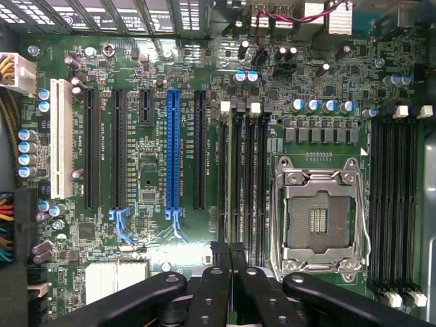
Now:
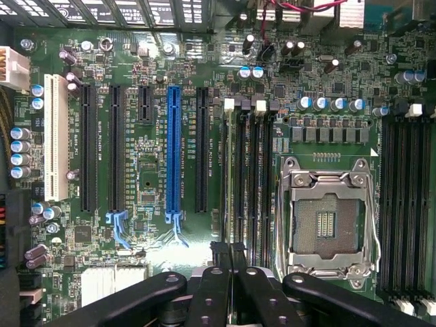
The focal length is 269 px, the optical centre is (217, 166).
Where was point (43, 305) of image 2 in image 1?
[49, 298]
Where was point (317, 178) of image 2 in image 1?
[309, 177]
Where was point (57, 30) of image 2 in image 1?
[62, 37]
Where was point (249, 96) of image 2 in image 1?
[244, 99]
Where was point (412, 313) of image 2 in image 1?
[400, 305]
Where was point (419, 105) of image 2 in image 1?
[406, 107]
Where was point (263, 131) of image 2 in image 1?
[258, 131]
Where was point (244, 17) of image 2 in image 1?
[240, 24]
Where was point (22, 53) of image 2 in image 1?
[29, 59]
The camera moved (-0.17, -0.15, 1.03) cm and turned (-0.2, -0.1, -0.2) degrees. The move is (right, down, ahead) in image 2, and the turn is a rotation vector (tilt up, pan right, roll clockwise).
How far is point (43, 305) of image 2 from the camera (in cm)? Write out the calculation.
Same point in image 1: (49, 298)
Lens distortion: small
Without the rotation = (49, 298) rotated by (0.2, 0.1, 0.2) degrees = (49, 296)
Parallax in y = 296 − 305 = -9 px, too small to triangulate
Estimated depth ≈ 19.7 cm
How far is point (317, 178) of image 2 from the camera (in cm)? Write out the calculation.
Same point in image 1: (309, 177)
Lens distortion: small
Without the rotation = (309, 177) rotated by (0.2, 0.1, 0.2) degrees = (309, 176)
Parallax in x = 309 − 317 = -8 px, too small to triangulate
Estimated depth ≈ 20.1 cm
